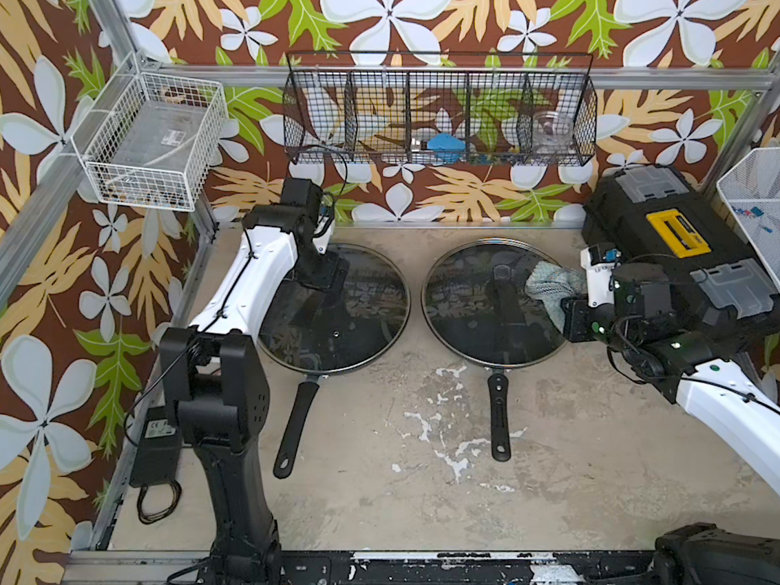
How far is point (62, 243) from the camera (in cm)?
76.3
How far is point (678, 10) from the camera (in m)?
0.876
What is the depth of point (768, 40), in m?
0.922
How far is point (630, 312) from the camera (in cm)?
64.3
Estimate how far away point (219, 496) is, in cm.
59.2
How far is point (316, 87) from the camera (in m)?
0.950
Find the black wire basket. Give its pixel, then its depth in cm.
(409, 107), 99.7 cm
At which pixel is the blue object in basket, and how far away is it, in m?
(448, 146), 0.962 m
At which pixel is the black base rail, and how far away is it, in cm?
(279, 584), 69.6 cm
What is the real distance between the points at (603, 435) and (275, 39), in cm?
93.1
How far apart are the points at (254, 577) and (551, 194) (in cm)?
96.3
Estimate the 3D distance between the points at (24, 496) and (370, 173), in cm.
82.6
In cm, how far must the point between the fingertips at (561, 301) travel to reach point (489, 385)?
19.4
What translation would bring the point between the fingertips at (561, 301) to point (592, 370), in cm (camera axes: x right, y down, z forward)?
9.9, 14.3, 14.2
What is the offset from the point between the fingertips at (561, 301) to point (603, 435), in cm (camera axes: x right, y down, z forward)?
9.5, 24.8, 6.8
